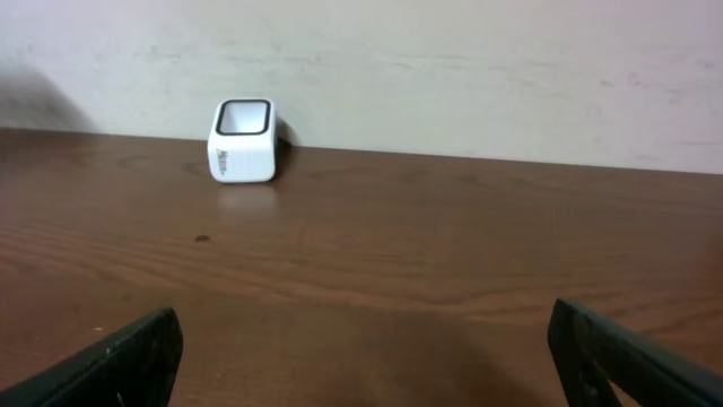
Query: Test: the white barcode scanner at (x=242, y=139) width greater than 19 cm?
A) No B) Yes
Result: A
